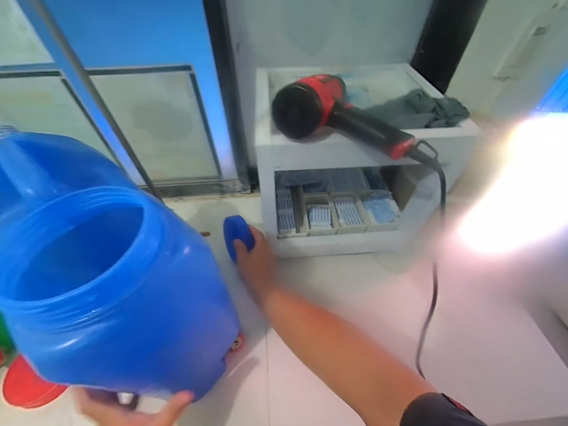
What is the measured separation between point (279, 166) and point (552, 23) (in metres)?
0.605

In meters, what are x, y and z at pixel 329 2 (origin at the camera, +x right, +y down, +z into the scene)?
(0.095, -0.443, 0.509)

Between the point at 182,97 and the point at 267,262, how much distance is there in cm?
43.2

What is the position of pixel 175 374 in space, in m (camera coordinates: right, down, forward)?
(-0.144, 0.215, 0.321)

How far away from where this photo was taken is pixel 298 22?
539 millimetres

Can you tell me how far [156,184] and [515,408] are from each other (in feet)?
3.311

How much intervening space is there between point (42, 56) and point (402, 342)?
36.68 inches

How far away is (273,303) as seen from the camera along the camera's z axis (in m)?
0.409

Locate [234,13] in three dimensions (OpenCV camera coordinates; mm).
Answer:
(-101, -411, 497)

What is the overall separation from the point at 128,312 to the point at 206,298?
127 mm

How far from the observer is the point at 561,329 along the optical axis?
1359 millimetres

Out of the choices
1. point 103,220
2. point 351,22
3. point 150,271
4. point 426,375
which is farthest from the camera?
point 426,375

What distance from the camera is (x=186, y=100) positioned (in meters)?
0.571

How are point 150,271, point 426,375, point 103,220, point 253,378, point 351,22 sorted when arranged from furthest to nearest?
point 426,375 → point 351,22 → point 253,378 → point 103,220 → point 150,271

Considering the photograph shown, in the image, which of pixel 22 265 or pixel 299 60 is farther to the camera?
pixel 299 60

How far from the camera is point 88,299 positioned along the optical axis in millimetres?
164

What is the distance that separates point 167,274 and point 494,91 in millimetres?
795

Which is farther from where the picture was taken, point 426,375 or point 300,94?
point 426,375

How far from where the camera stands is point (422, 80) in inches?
20.13

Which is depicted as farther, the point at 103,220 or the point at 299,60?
the point at 299,60

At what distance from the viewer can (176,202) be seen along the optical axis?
29.89 inches

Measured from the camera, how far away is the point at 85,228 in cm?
28.4

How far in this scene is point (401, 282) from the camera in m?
0.587
